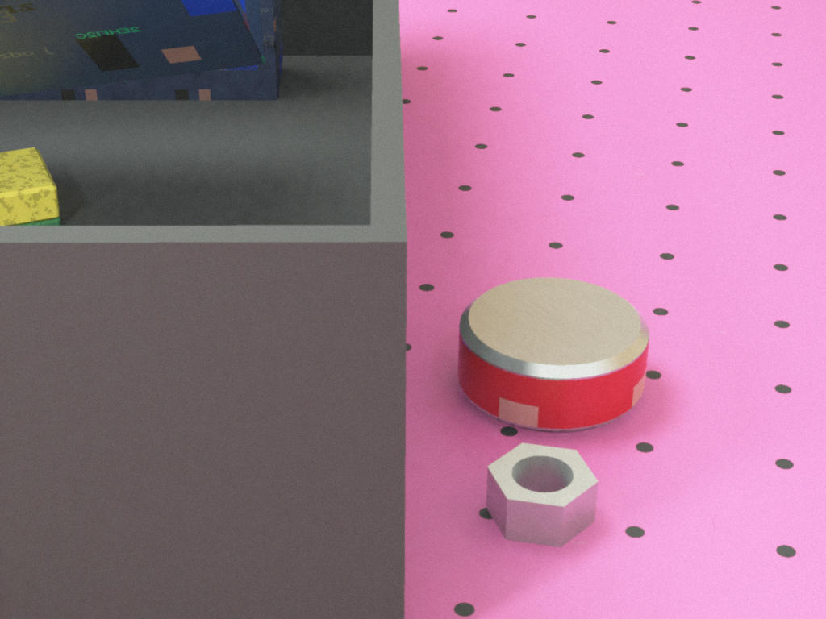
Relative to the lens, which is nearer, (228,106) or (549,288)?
(549,288)

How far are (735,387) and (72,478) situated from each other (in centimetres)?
32.9

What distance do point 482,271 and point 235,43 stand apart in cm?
17.4

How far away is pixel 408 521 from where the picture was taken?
61.8 centimetres

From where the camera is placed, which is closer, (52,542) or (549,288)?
(52,542)

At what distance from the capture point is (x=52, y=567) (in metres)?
0.523

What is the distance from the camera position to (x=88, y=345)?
0.479 meters

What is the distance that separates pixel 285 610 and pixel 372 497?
57 millimetres

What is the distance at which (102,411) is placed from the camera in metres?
0.491

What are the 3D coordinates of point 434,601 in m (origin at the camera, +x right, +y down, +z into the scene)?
(0.008, 0.110, 0.577)

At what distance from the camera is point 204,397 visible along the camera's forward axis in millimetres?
489

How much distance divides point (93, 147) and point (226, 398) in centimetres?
46.8

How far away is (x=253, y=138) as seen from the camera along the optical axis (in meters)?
0.934

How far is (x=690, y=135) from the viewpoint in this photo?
0.950 metres

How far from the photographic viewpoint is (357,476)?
1.660ft

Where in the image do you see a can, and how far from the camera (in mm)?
[552, 355], 662 mm

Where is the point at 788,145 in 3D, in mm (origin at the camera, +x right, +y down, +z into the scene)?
(229, -100, 938)

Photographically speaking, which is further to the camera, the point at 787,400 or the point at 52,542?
the point at 787,400
